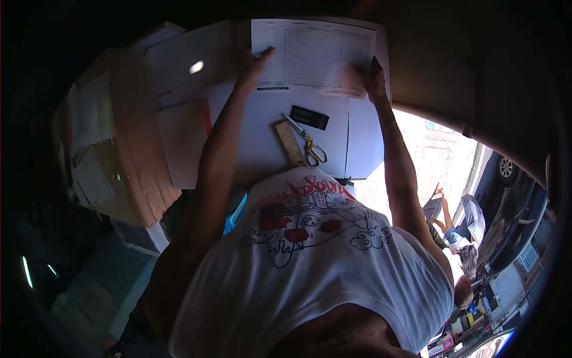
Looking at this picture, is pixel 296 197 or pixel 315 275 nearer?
pixel 315 275

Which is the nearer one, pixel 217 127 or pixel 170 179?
pixel 217 127

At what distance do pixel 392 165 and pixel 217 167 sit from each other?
38.9 centimetres

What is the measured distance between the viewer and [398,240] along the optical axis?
217 millimetres

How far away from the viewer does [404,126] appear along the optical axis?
1.573 metres

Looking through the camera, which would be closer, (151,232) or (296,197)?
(296,197)

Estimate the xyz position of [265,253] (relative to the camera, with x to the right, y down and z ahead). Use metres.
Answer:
(-0.017, 0.094, 0.201)

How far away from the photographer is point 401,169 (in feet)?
1.150

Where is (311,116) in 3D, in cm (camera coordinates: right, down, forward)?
(10.0, -18.2, 55.5)

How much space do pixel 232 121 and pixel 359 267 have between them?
1.148 ft

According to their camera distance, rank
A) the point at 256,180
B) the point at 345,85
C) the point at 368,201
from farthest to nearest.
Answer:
the point at 368,201 → the point at 256,180 → the point at 345,85

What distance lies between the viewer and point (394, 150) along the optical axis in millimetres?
365

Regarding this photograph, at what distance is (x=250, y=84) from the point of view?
389mm

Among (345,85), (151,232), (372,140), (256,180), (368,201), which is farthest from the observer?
(368,201)

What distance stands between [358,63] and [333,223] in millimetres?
412

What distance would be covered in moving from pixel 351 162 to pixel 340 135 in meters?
0.106

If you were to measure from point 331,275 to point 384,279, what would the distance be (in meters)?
0.068

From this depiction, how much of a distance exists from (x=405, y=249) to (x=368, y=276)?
0.085m

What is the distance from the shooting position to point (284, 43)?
388 millimetres

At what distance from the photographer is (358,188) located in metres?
1.709

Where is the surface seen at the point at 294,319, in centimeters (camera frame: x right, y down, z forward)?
(1.4, 14.0, 13.4)

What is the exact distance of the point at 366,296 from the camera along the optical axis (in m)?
0.145

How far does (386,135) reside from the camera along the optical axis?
1.264 feet
